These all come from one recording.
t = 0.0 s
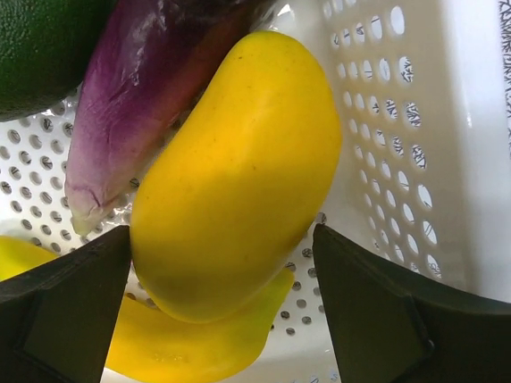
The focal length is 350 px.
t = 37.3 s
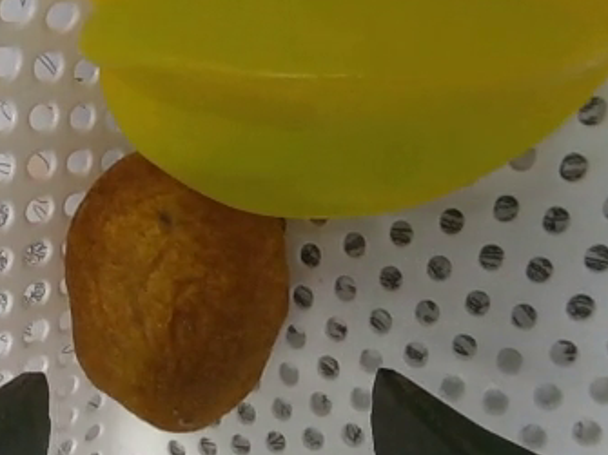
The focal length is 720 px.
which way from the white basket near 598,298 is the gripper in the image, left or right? left
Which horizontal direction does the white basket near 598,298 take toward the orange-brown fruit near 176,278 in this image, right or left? left
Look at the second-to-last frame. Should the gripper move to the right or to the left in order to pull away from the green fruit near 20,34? right
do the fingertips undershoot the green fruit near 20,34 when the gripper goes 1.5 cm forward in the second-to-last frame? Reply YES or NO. YES
